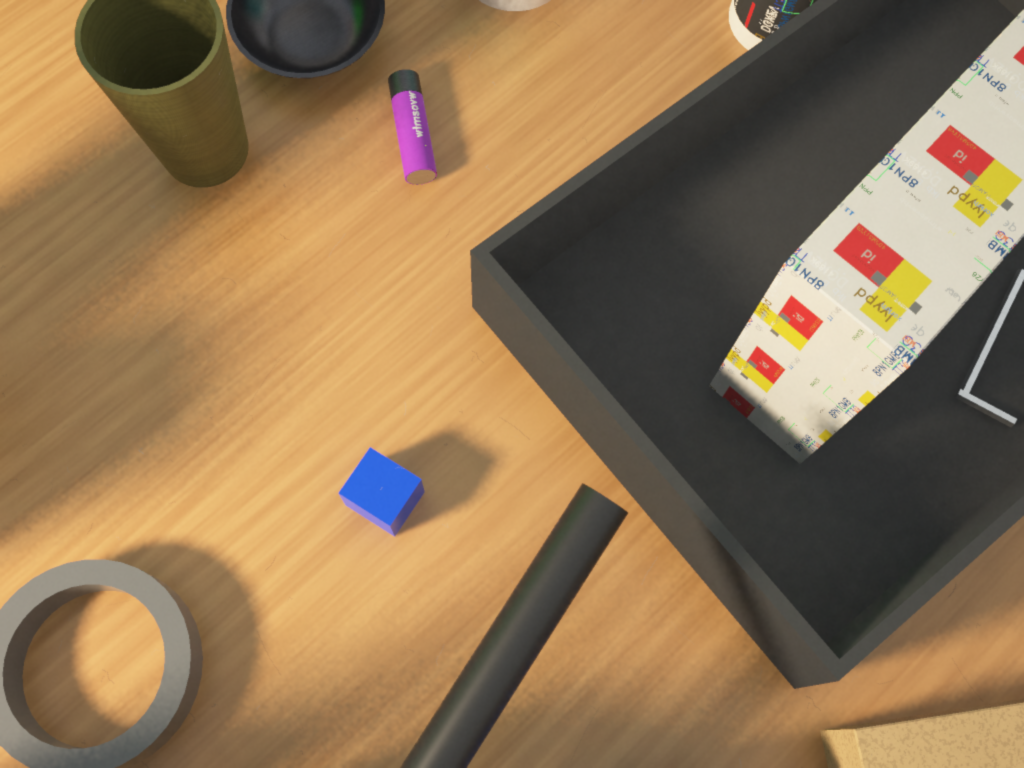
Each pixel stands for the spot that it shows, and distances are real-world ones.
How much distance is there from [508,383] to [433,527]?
87 mm

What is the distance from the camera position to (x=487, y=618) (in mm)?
568

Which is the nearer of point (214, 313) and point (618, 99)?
point (214, 313)

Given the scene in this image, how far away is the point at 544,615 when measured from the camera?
17.16 inches

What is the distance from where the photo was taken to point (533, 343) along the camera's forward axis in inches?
22.00

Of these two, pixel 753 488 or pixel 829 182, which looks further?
pixel 829 182

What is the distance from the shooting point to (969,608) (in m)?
0.574

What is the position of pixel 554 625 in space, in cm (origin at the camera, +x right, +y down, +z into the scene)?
(1.7, 9.5, 44.1)

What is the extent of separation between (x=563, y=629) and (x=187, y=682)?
0.184 meters

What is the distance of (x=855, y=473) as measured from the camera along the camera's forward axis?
0.591 metres

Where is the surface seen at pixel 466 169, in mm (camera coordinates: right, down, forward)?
(-26, -123, 645)

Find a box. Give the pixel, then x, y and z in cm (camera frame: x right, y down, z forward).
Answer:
(888,261), at (15.1, -4.9, 45.0)

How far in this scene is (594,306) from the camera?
0.617 m

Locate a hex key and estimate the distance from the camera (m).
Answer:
(985, 352), 0.608 m

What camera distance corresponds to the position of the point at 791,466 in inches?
23.31

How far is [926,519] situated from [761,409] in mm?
105

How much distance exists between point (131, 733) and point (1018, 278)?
51.7 centimetres

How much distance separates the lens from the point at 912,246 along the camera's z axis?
0.452 meters

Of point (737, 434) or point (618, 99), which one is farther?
point (618, 99)
